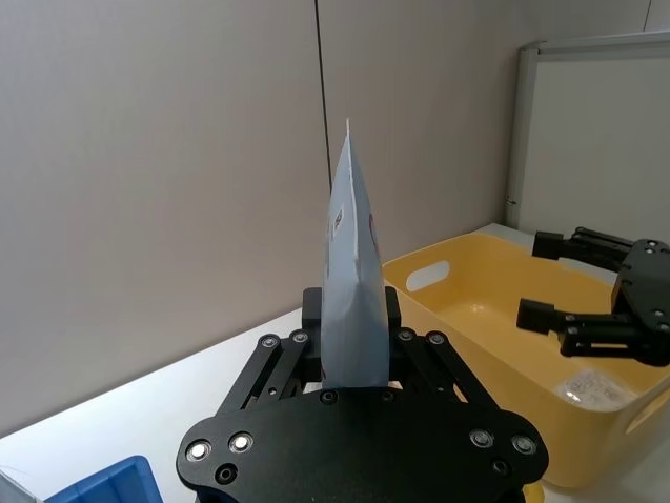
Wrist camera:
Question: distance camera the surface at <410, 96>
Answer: 64.9 centimeters

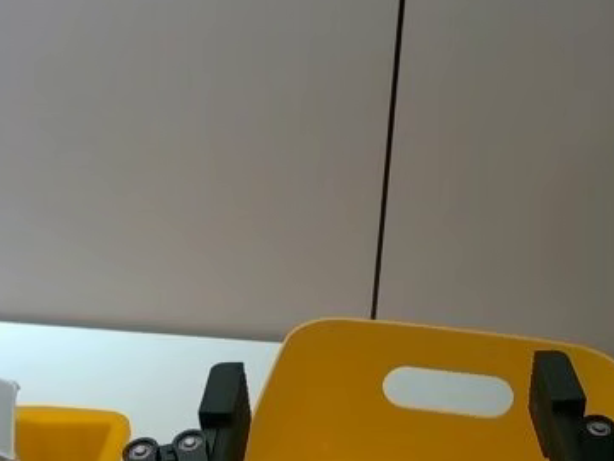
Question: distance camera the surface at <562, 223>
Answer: 50.5 centimeters

